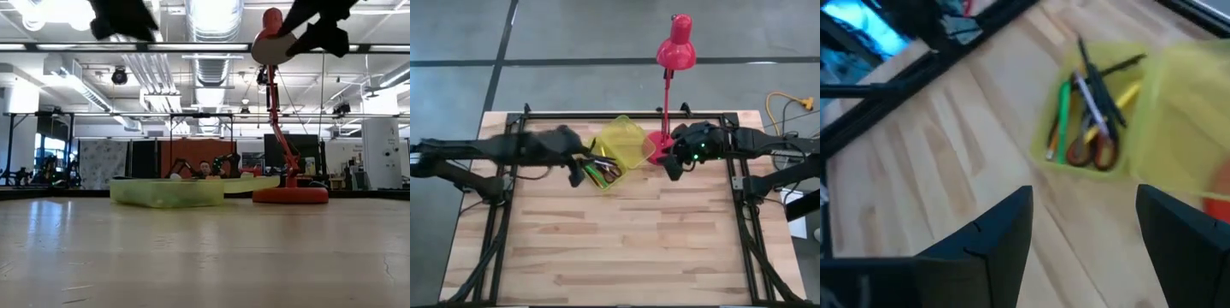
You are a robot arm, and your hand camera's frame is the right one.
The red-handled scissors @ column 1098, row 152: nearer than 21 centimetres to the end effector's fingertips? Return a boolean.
False

